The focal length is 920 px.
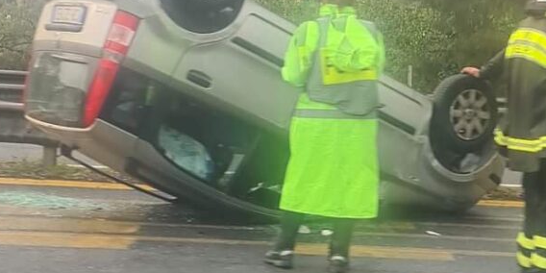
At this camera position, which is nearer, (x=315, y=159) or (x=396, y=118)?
(x=315, y=159)

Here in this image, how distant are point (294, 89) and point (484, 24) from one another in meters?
12.3

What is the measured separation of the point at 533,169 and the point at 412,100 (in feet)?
5.35

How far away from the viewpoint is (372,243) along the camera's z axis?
19.2 ft

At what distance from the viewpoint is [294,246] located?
5.27 metres

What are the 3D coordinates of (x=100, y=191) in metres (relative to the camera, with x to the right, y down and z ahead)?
(-1.35, 0.44, 7.17)

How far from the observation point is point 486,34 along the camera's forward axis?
56.1 feet

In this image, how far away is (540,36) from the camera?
466 centimetres

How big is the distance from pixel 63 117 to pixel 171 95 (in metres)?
0.66

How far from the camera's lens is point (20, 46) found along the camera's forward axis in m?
25.2

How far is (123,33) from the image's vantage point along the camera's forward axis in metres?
5.23

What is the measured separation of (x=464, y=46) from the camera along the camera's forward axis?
57.6 ft

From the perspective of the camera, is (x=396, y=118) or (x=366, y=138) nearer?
(x=366, y=138)

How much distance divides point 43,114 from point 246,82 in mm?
1272

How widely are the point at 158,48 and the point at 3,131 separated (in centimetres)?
302

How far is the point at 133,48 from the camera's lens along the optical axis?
207 inches

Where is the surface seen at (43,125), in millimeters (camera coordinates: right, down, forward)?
(-1417, -67, 5612)

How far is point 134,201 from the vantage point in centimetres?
684

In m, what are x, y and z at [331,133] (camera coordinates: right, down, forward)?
(0.31, -0.02, 4.94)

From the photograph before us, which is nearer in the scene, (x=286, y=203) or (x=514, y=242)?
(x=286, y=203)

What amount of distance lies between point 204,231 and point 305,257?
83 cm
